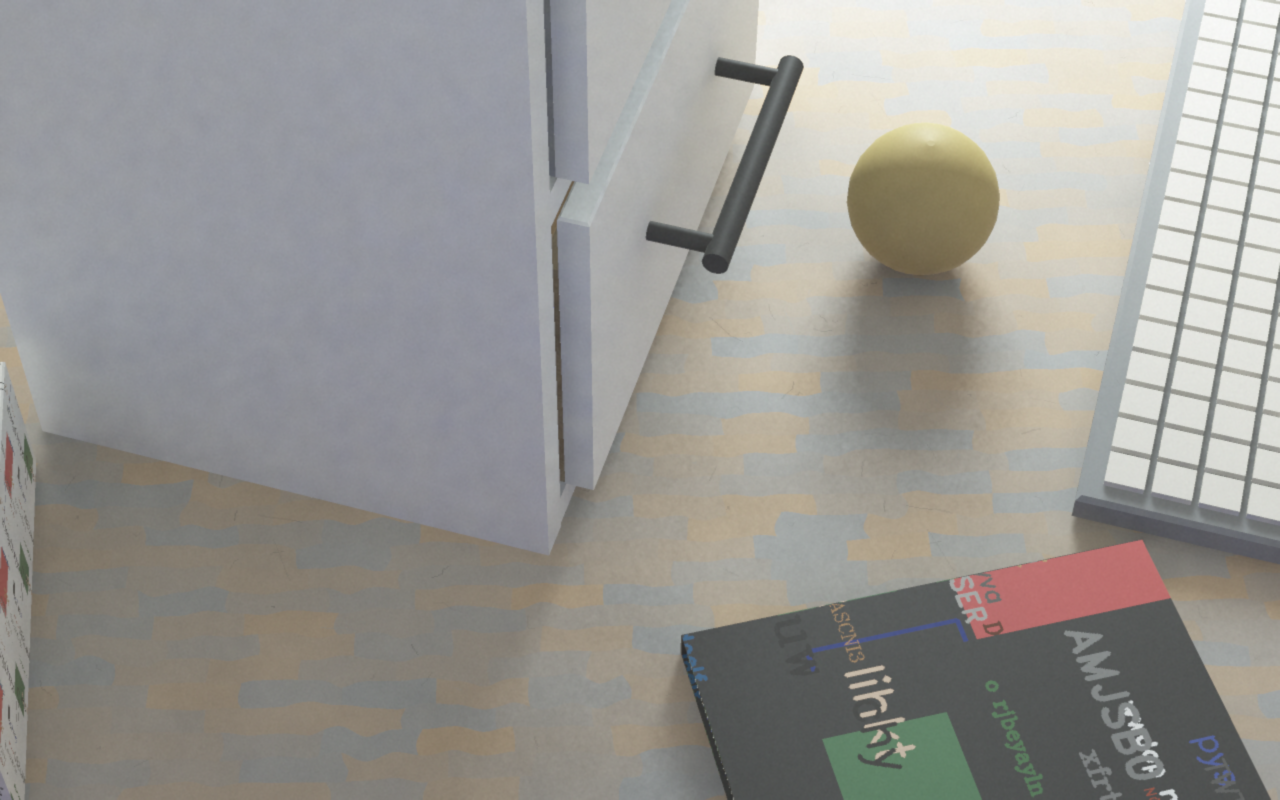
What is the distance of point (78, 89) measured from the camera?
0.776m

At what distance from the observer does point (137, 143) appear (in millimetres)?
788

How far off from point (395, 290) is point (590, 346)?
0.077m

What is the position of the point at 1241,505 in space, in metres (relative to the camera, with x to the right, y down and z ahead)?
(0.241, 0.042, 0.902)

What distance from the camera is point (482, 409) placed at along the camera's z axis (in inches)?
33.18

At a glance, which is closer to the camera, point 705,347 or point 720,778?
point 720,778

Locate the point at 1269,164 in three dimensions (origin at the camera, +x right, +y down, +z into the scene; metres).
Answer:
(0.286, -0.107, 1.026)

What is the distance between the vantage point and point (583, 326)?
82.8 cm

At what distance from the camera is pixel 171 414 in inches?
35.62

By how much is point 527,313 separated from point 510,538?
5.38 inches

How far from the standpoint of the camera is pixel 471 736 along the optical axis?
84.6 centimetres

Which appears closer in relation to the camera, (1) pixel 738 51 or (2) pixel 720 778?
(2) pixel 720 778

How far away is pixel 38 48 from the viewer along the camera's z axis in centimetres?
76.6

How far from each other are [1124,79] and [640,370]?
31.1cm

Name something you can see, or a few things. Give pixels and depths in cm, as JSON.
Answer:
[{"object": "ball", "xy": [923, 199], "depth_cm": 95.4}]

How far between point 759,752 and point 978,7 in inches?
17.97

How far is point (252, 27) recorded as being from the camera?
2.390ft

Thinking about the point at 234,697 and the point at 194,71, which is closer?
the point at 194,71
